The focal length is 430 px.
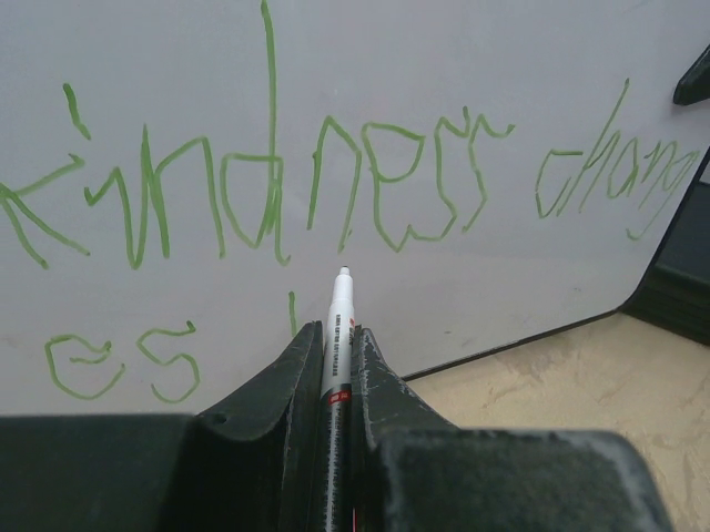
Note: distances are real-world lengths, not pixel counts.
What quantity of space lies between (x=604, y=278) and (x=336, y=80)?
0.835 feet

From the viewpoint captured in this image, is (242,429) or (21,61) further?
(21,61)

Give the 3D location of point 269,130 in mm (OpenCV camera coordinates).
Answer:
(-34, -51, 157)

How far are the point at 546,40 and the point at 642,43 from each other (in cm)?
5.8

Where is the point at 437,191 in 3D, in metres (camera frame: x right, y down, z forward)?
(0.035, -0.037, 0.204)

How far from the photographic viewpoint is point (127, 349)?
18.7 centimetres

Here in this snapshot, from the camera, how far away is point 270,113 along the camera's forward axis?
0.506 feet

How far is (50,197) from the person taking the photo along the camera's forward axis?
0.465 ft

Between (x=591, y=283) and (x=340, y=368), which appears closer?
(x=340, y=368)

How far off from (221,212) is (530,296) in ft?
0.695

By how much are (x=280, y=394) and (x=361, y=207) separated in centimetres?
11.9

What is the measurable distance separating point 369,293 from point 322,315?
27 mm

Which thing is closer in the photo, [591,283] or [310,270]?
[310,270]

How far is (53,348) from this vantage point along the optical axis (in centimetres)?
17.2

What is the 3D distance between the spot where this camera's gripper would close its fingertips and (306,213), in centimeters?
6.1

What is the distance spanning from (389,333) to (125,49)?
18.5 cm

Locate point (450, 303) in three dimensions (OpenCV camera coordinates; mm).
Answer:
(53, 20, 259)

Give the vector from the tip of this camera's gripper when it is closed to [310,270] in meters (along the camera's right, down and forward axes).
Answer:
(-0.016, -0.024, 0.054)

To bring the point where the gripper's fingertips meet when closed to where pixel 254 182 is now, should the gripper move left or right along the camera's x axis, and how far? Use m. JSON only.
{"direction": "left", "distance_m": 0.033}

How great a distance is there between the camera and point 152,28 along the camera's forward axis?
0.416 feet

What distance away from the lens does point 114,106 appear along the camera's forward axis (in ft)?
0.442

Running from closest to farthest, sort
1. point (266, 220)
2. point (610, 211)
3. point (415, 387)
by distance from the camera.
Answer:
point (415, 387), point (266, 220), point (610, 211)

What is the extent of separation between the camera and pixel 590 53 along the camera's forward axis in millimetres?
191

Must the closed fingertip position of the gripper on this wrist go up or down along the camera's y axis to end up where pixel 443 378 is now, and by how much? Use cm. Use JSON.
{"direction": "down", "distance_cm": 5.7}

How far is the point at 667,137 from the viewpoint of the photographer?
0.245 metres

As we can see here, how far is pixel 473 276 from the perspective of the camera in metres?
0.253

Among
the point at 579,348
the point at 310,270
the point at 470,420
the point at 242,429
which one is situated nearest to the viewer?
the point at 242,429
